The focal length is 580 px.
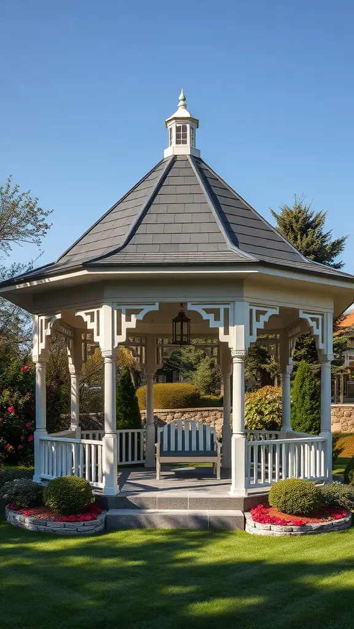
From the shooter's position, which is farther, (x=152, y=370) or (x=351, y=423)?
(x=351, y=423)

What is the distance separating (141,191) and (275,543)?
604cm

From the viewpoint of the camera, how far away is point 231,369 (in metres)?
12.5

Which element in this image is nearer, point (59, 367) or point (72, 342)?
point (72, 342)

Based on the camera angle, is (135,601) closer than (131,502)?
Yes

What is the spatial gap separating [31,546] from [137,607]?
7.71ft

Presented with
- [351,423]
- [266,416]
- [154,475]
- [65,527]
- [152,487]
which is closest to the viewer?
[65,527]

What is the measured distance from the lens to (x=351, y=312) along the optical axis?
4062 centimetres

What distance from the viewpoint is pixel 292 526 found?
23.9 feet

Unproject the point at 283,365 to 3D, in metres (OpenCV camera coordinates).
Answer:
(2.05, 0.99, 11.19)

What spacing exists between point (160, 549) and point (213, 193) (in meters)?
5.61

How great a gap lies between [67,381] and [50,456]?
9.60 m

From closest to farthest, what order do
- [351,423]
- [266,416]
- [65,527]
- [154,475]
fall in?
[65,527] < [154,475] < [266,416] < [351,423]

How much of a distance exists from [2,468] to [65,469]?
406 centimetres

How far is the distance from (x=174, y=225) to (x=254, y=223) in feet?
4.86

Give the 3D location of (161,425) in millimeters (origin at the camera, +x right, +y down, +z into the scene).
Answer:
(-588, 4165, 21672)

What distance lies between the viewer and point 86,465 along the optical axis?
26.6 feet

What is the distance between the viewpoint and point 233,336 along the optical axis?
8.09 metres

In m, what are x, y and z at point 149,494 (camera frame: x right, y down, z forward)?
(-0.40, 2.55, 8.16)

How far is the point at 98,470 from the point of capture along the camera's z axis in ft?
27.1

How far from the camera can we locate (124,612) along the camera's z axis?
15.9 feet

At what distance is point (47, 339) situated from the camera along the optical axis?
948 cm

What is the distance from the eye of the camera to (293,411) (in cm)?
1518
